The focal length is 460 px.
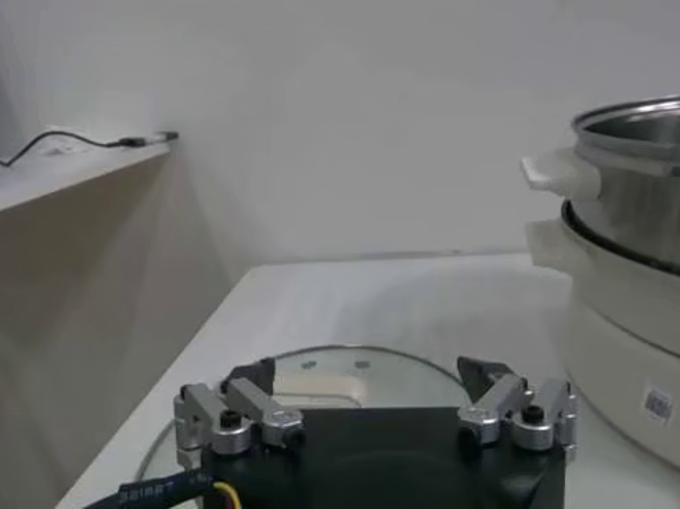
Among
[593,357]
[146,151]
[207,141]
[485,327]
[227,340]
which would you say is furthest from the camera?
[207,141]

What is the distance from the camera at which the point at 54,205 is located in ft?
2.501

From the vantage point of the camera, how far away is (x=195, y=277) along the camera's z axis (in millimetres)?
772

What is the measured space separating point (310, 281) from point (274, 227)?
11.8 cm

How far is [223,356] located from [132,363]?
45.8cm

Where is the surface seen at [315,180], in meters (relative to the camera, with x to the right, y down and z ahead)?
(-0.037, -0.110, 0.681)

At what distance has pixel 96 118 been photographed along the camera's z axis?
700mm

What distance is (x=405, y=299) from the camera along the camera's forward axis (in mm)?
574

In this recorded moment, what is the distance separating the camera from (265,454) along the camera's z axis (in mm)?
156

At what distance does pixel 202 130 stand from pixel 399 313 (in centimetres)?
39.9

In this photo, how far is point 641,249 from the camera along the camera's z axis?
0.911 ft

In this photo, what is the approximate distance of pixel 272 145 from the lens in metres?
0.672

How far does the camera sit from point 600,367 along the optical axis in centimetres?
33.5

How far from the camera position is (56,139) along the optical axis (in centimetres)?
66.9

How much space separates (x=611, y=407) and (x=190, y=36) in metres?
0.658

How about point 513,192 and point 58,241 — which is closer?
point 513,192

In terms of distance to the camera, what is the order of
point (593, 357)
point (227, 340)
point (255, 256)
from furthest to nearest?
1. point (255, 256)
2. point (227, 340)
3. point (593, 357)

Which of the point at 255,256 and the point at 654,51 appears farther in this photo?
the point at 255,256

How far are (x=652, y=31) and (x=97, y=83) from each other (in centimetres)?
75.2

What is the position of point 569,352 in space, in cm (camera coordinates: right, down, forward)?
(19.7, 8.4, 38.7)

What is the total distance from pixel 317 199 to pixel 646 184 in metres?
0.480

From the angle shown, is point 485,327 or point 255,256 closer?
point 485,327

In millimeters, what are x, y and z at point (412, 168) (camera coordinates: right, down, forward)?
(103, -123, 652)
